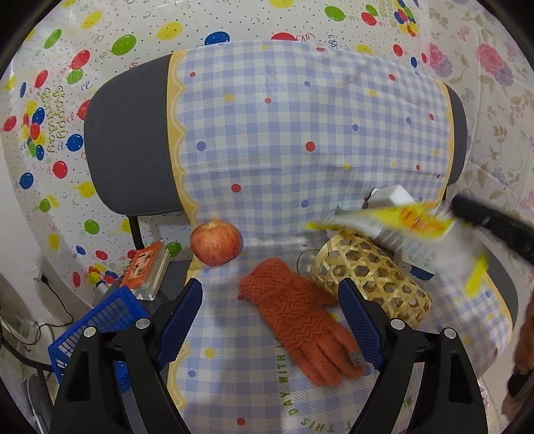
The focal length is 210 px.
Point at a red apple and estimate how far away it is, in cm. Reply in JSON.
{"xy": [216, 245], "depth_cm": 30.2}
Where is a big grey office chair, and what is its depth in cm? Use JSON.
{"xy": [134, 140], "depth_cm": 25.0}
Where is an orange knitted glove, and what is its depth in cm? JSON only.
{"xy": [300, 314], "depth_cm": 22.8}
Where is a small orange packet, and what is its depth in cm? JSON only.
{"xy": [144, 267], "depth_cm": 28.7}
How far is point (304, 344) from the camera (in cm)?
19.4
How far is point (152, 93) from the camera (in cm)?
22.9
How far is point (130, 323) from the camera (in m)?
0.219
